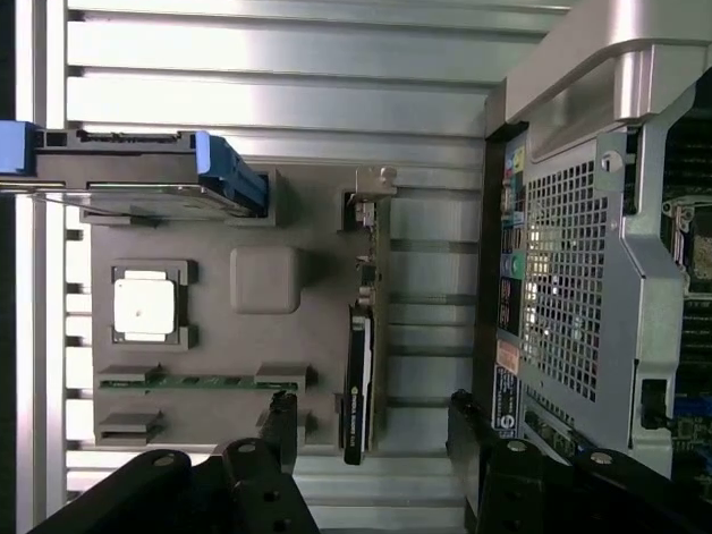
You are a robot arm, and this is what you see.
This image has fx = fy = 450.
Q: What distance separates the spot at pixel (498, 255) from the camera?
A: ~12.6 inches
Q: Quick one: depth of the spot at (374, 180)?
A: ~8.2 inches
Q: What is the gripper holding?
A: Nothing visible; the jaws look open.
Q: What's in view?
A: Grey tray with computer parts, open computer case, ridged metal surface, black gripper
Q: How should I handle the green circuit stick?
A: Hold it by its edges and avoid touching the metal contacts.
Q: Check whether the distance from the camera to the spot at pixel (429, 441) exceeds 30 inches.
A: no
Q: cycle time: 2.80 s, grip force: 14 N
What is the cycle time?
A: 2.80 s
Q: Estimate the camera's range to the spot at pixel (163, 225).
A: ~12.7 inches
